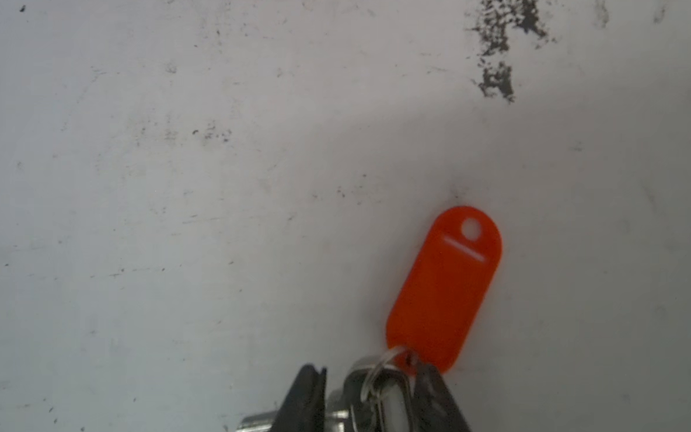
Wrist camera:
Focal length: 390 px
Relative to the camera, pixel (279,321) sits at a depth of 0.13 metres.
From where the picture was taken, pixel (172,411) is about 0.13 metres away.
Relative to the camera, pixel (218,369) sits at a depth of 0.13 metres.
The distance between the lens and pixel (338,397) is 0.12 metres.
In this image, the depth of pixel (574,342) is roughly 0.11 metres.
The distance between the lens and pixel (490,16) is 0.13 metres.
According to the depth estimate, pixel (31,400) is 0.14 metres from the camera.
